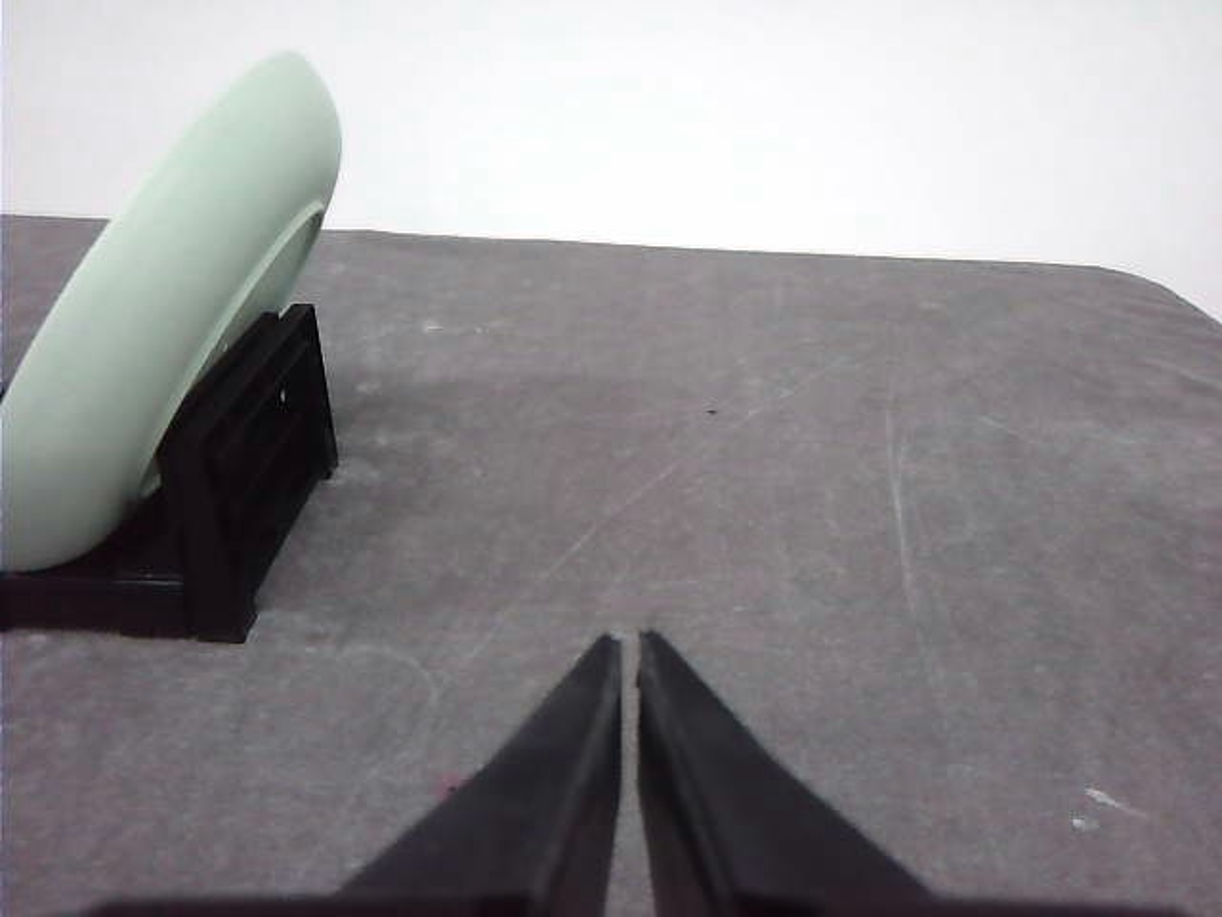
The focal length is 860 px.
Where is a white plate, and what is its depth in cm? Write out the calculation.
Position in the image: (205, 249)
Opposite edges: (82, 263), (214, 358)
Size in the image = sqrt((214 - 82)^2 + (358 - 263)^2) = 163 px
True size: about 4.6 cm
Depth = focal length * true size / size in the image = 860 * 4.6 / 163 = 24.3 cm
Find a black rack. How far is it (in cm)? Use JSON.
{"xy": [249, 444], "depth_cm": 30.3}
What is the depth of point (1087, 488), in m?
0.412
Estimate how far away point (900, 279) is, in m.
0.663
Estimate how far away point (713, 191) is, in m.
0.691
